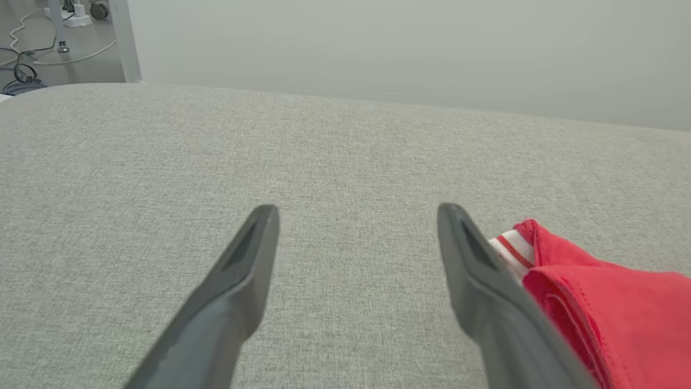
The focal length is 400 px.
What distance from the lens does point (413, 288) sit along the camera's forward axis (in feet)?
0.76

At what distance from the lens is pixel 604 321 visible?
0.550ft

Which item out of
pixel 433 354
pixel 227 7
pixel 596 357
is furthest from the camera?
pixel 227 7

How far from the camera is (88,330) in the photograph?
0.636 ft

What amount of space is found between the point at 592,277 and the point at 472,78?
568 millimetres

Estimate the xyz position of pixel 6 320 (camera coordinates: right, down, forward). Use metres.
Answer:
(-0.169, 0.063, 0.193)

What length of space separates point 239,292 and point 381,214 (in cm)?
20.6

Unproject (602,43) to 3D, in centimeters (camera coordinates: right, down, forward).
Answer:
(42.2, -24.9, 64.9)

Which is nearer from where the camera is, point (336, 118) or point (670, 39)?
point (336, 118)

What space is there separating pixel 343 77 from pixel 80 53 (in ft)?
4.21

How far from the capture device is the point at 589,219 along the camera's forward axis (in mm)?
296

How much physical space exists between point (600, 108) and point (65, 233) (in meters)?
0.82

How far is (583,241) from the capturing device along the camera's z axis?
0.28 metres

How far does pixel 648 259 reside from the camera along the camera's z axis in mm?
270

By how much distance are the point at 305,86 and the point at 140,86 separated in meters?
0.31

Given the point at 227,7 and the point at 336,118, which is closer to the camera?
the point at 336,118

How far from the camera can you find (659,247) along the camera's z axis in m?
0.28

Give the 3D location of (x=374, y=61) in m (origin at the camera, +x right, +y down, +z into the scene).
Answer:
(0.048, -0.225, 0.671)

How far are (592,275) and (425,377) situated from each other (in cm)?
9.2

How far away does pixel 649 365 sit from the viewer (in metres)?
0.16

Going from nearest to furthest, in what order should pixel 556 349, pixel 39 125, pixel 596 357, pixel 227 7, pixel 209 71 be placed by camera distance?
1. pixel 556 349
2. pixel 596 357
3. pixel 39 125
4. pixel 227 7
5. pixel 209 71

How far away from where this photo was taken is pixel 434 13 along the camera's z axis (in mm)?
621

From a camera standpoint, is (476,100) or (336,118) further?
(476,100)
